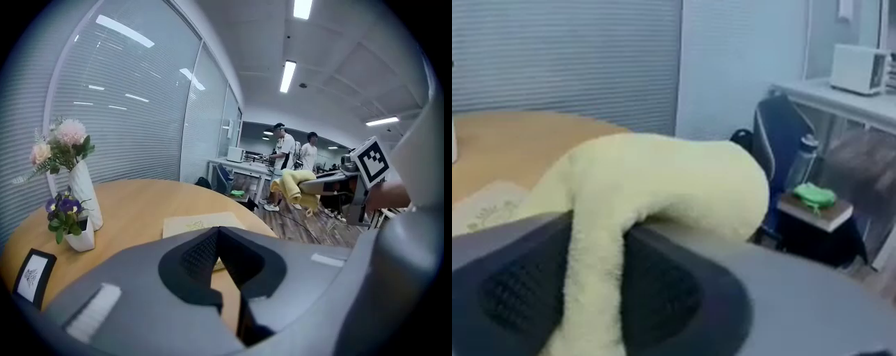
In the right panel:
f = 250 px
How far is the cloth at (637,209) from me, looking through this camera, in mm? roughly 100 millimetres
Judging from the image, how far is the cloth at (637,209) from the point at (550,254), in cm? roughly 3.7 centimetres
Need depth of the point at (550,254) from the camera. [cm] roughly 8.9 centimetres
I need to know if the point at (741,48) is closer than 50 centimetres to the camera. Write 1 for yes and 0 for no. 0
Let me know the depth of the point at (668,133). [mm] roughly 1279 millimetres
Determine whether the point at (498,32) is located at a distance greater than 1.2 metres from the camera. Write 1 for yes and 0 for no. 0
